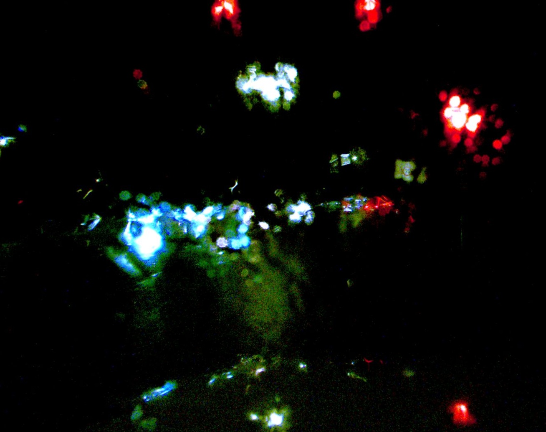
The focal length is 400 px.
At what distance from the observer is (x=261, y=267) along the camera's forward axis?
32.9ft

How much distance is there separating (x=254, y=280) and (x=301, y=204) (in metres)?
48.6

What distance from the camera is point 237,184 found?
20.3 meters

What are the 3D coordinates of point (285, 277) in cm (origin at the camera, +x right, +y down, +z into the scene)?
(27, 126, 862)

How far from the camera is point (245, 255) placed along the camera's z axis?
42.4ft

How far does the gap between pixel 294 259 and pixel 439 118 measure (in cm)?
519

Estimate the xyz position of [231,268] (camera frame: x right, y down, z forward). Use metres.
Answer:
(-0.93, 1.22, 10.05)

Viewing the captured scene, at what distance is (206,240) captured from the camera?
66.9 ft

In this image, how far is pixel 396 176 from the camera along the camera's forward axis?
77.2 feet

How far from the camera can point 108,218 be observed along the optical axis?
38914 millimetres

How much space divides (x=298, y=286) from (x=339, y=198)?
208ft

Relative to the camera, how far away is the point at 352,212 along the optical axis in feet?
228

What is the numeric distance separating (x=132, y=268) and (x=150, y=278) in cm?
165

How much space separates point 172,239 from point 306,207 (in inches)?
1514

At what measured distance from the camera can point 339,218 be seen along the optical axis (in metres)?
69.9

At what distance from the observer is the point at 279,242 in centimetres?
1675

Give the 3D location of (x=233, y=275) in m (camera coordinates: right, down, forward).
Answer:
(-0.82, 1.27, 9.18)
